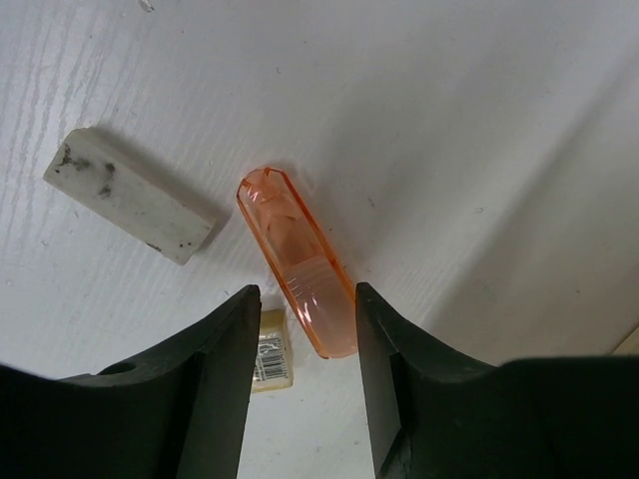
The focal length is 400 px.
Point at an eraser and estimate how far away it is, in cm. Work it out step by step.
Position in the image: (105, 180)
Edge pixels: (112, 223), (147, 171)
Apparent span = √((147 - 112)² + (223 - 171)²) = 63 px
Actual span ≈ 2.2 cm
Distance = focal length × actual span / apparent span = 400 × 2.2 / 63 = 14.0 cm
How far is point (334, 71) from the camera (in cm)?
13.5
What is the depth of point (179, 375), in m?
0.07
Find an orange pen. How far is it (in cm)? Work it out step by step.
Position in the image: (316, 284)
Edge pixels: (254, 171), (353, 353)
Apparent span = √((353 - 254)² + (353 - 171)²) = 207 px
Actual span ≈ 8.0 cm
Distance = focal length × actual span / apparent span = 400 × 8.0 / 207 = 15.5 cm
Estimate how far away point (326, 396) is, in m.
0.19
